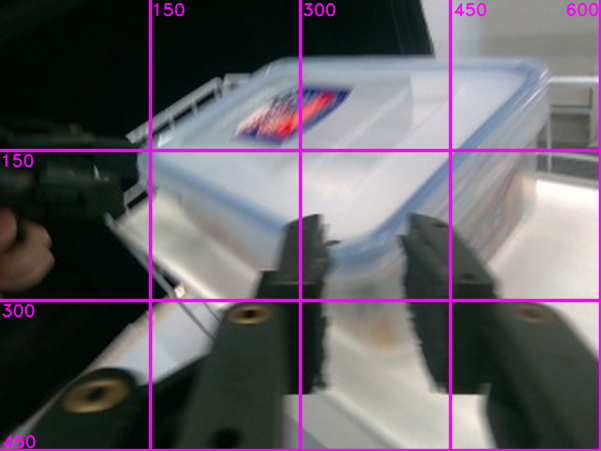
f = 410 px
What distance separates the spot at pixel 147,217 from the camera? about 336 mm
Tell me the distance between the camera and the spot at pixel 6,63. about 967 mm
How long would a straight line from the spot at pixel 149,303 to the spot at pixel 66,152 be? about 1186 mm
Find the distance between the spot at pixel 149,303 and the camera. about 1372 mm
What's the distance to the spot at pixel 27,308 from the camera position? about 1154 mm
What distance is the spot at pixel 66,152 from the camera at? about 276 mm
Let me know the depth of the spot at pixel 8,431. about 1157 mm
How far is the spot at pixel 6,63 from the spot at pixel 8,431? about 951 mm
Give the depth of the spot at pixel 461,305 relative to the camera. about 73 mm
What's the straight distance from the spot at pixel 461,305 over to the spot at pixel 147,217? about 304 mm
